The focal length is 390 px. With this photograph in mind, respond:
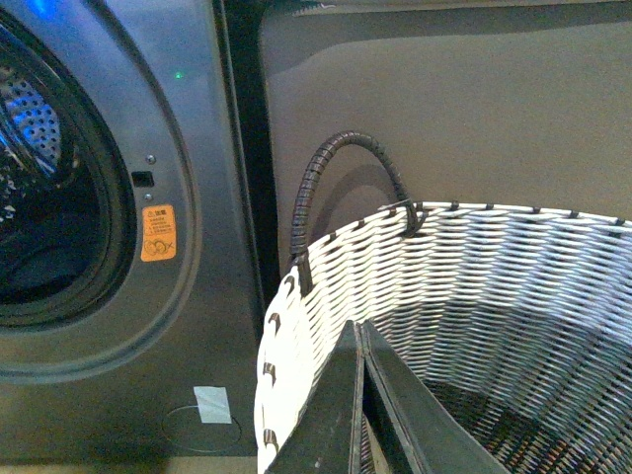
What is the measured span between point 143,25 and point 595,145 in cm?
39.7

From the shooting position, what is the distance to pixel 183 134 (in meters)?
0.342

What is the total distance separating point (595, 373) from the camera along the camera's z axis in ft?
1.377

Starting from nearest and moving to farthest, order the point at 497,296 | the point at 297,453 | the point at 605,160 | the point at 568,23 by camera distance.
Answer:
the point at 297,453
the point at 568,23
the point at 605,160
the point at 497,296

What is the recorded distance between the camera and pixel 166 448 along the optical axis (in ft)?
1.893

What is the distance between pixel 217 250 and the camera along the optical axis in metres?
0.401

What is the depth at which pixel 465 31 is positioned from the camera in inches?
12.36

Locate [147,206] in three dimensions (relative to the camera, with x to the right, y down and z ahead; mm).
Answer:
(-164, -34, 381)

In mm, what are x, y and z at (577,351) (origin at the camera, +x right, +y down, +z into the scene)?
(284, 119, 424)

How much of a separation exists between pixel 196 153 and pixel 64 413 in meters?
0.442

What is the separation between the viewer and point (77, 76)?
1.050ft

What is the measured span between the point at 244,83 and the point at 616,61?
1.015ft

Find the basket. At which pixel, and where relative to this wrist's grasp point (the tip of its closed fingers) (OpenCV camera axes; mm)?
(474, 276), offset (161, 15, 320)

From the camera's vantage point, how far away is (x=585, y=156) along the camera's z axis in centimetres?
35.8

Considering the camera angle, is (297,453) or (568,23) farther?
(568,23)

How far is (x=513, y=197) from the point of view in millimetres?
381

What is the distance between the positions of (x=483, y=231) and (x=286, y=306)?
233mm

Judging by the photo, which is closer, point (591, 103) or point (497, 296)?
point (591, 103)
